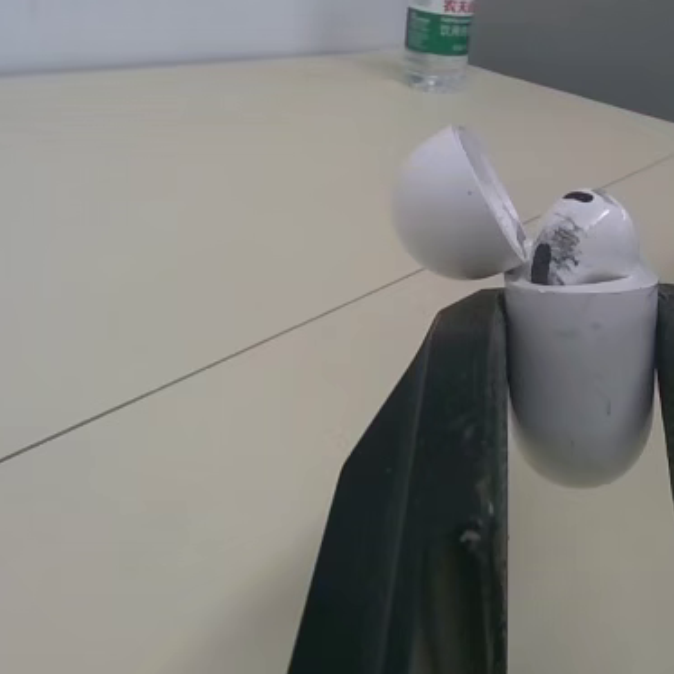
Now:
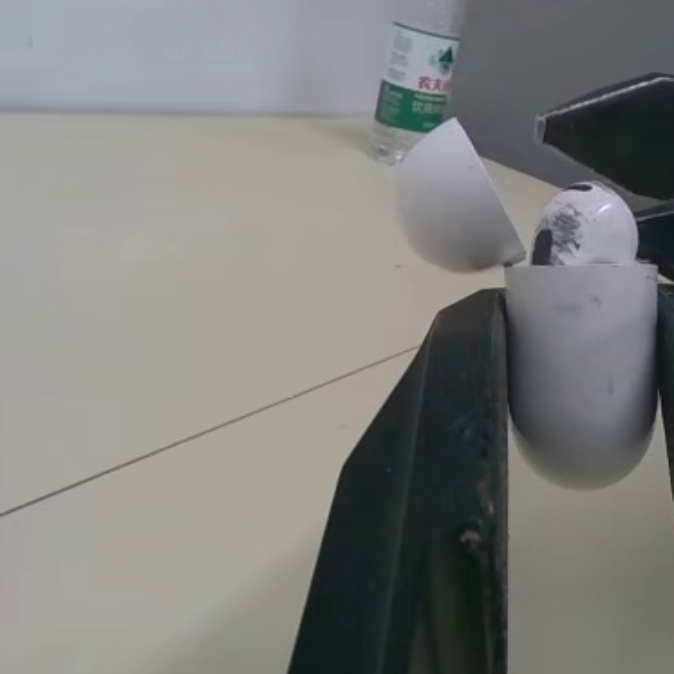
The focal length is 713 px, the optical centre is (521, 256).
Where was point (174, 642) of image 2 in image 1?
[302, 485]
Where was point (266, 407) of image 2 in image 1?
[345, 306]
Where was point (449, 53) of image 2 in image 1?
out of view
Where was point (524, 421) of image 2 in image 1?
on the gripper
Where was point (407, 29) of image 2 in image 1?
out of view
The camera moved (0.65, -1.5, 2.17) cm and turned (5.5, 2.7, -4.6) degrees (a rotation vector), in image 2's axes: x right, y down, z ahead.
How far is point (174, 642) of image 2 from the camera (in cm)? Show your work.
Match in image 1: (302, 485)
Lens distortion: small
Without the rotation = (302, 485) rotated by (-5.5, -2.7, 4.6) degrees = (234, 547)
Disparity in y = 547 − 642 = -95 px
Pixels from centre = 547 − 256 = 291 px
Depth = (focal length × move down − pixels from centre × move ahead) ÷ disparity = (713 × (-1.5) − 291 × 2.17) ÷ (-95) = (-1069.5 − 631.47) ÷ (-95) = -1700.97 ÷ (-95) = 17.9 cm
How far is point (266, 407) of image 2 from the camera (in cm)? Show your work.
Match in image 1: (345, 306)
Lens distortion: small
Without the rotation = (345, 306) rotated by (-5.5, -2.7, 4.6) degrees = (301, 360)
Disparity in y = 360 − 407 = -47 px
Pixels from centre = 360 − 256 = 104 px
Depth = (focal length × move down − pixels from centre × move ahead) ÷ disparity = (713 × (-1.5) − 104 × 2.17) ÷ (-47) = (-1069.5 − 225.68) ÷ (-47) = -1295.18 ÷ (-47) = 27.6 cm
